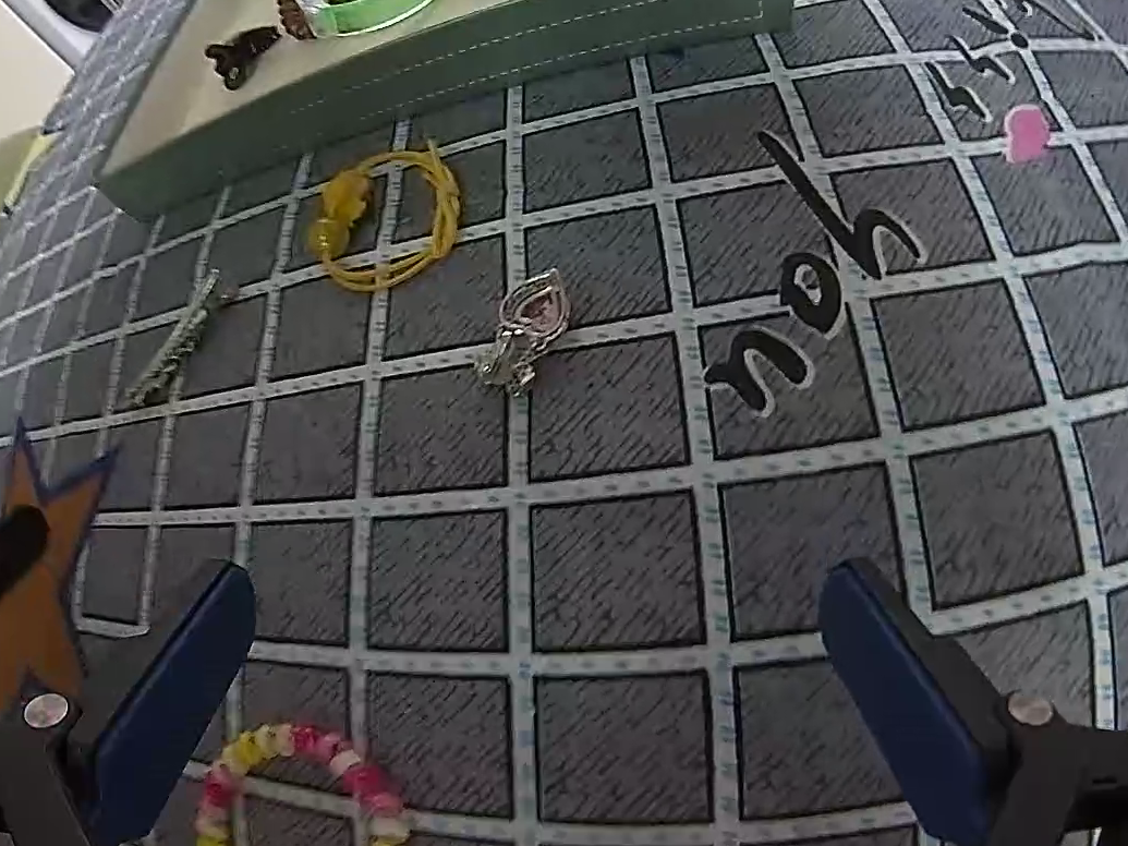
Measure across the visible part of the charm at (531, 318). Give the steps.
Physical size ≈ 3.4 cm
Edges: (490, 384), (559, 274)
Size in pixels = √((559 - 490)² + (384 - 274)²) = 130 px
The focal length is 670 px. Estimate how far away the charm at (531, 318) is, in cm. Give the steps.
Depth = focal length · physical size / size in pixels = 670 · 3.4 / 130 = 17.5 cm
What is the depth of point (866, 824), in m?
0.100
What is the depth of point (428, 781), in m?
0.133
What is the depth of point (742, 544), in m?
0.133
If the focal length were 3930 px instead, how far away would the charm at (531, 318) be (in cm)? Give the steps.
Depth = focal length · physical size / size in pixels = 3930 · 3.4 / 130 = 102.8 cm
